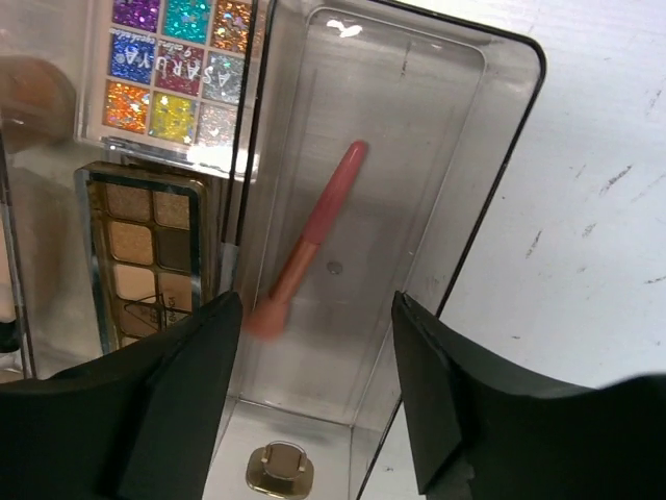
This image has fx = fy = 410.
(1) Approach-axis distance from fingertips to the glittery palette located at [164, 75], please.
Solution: 7.2 centimeters
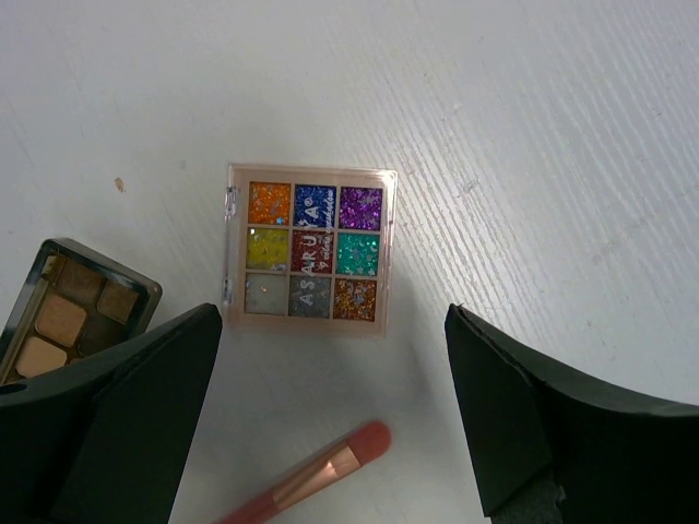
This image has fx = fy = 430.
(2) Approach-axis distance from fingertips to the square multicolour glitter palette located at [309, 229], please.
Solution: 4.6 centimeters
